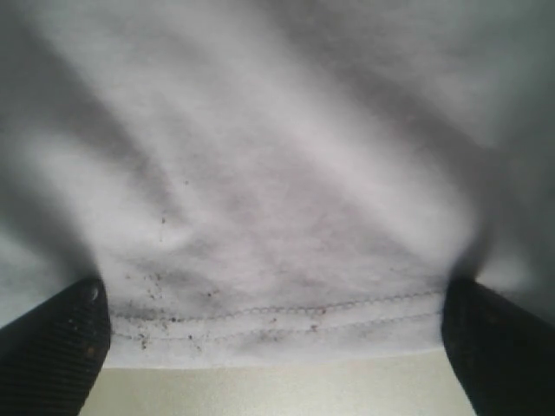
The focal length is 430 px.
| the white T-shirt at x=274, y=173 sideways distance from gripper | 0.2 cm to the left |
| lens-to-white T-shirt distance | 10.8 cm |
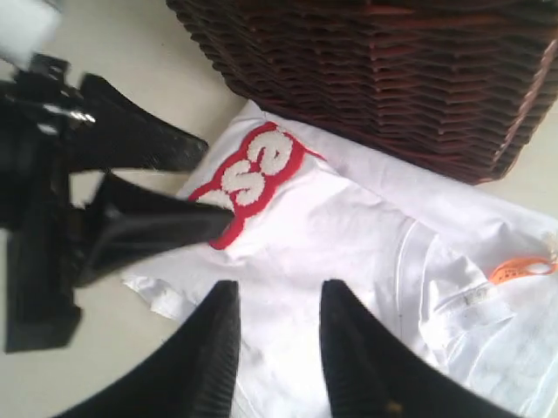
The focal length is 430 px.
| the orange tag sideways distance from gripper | 19.5 cm to the right |
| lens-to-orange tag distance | 33.1 cm |
